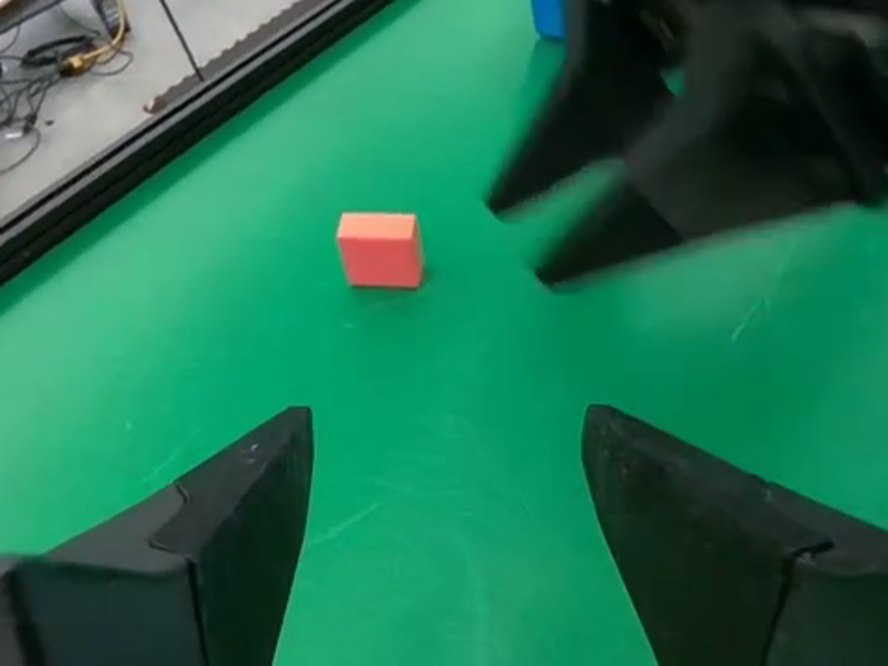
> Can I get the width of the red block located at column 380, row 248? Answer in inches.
1.3
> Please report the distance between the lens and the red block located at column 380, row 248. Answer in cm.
24.5
